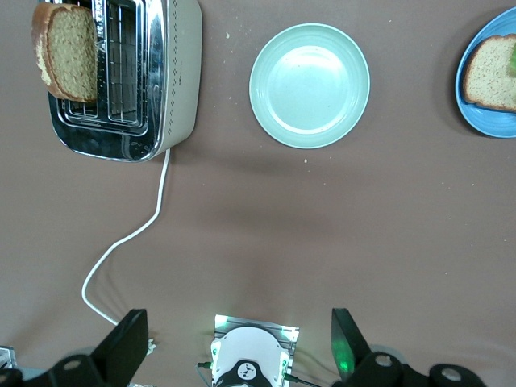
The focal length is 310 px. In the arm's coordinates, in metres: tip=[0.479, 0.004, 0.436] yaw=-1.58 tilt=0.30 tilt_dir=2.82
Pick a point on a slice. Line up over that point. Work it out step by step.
Slice: at (63, 27)
Where the gripper would land: (276, 141)
Error right in the image ~ -0.227 m
Error up in the image ~ 0.170 m
Image right, in the arm's axes = (cos(yaw), sin(yaw)) = (cos(-1.58), sin(-1.58)) = (-0.009, -1.000)
Image up, in the arm's axes = (-sin(yaw), cos(yaw)) = (1.000, -0.009)
Move = error right * image right + error up * image up = -0.227 * (-0.009, -1.000) + 0.170 * (1.000, -0.009) = (0.172, 0.225) m
Goal = tip + move = (0.479, 0.004) + (0.172, 0.225) = (0.651, 0.229) m
Length of the move = sqrt(0.172**2 + 0.225**2) = 0.283 m
Lined up before moving (within 0.02 m)? 0.283 >= 0.02, so no
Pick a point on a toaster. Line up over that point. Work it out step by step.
Toaster: at (149, 39)
Where the gripper would land: (276, 141)
Error right in the image ~ -0.141 m
Error up in the image ~ 0.158 m
Image right, in the arm's axes = (cos(yaw), sin(yaw)) = (cos(-1.58), sin(-1.58)) = (-0.009, -1.000)
Image up, in the arm's axes = (-sin(yaw), cos(yaw)) = (1.000, -0.009)
Move = error right * image right + error up * image up = -0.141 * (-0.009, -1.000) + 0.158 * (1.000, -0.009) = (0.159, 0.140) m
Goal = tip + move = (0.479, 0.004) + (0.159, 0.140) = (0.638, 0.144) m
Length of the move = sqrt(0.159**2 + 0.140**2) = 0.212 m
Lined up before moving (within 0.02 m)? 0.212 >= 0.02, so no
